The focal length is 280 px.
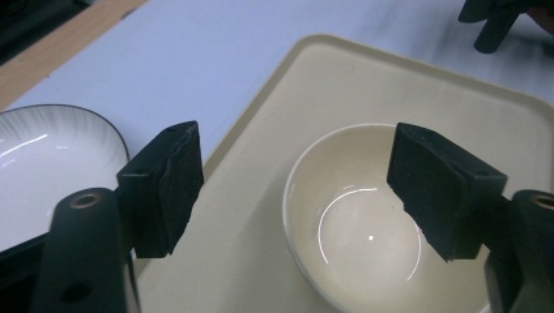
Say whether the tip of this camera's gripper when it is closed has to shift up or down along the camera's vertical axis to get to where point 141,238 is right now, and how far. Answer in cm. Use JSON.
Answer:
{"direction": "down", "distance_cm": 2.6}

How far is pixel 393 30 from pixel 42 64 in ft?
1.438

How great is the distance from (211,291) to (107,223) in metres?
0.156

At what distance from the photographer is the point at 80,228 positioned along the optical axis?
0.199 ft

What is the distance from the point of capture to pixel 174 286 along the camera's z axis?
0.198m

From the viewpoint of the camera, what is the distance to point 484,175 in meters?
0.070

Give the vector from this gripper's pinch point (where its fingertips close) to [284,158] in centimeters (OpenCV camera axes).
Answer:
(0.2, 0.6, 14.3)

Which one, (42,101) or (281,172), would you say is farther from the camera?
(42,101)

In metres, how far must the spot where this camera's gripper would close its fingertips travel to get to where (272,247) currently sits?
0.126

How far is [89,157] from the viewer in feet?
0.809

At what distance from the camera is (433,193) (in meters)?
0.084

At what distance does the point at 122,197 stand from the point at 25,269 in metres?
0.024

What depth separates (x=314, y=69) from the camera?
307 millimetres

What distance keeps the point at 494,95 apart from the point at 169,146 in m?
0.318

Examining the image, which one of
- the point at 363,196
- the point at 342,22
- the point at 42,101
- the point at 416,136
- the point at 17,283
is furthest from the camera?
the point at 342,22

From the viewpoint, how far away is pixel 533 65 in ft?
0.999

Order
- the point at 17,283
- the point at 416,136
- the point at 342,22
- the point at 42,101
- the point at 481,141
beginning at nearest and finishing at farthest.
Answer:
the point at 17,283
the point at 416,136
the point at 481,141
the point at 42,101
the point at 342,22

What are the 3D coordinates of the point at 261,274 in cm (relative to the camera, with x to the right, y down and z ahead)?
(-1.1, 8.4, 20.1)

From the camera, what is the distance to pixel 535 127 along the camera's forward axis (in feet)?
0.853

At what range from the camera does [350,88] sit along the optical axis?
11.52 inches

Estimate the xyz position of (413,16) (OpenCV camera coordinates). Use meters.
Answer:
(0.173, -0.178, 0.356)

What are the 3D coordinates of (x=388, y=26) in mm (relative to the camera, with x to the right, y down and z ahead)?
(137, -160, 346)

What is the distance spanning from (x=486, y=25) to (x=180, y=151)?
0.362 meters

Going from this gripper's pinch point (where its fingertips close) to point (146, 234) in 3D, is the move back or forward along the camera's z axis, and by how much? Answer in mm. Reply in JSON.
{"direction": "back", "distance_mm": 33}

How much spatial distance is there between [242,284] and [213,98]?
181 millimetres

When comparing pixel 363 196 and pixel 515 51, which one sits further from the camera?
pixel 515 51
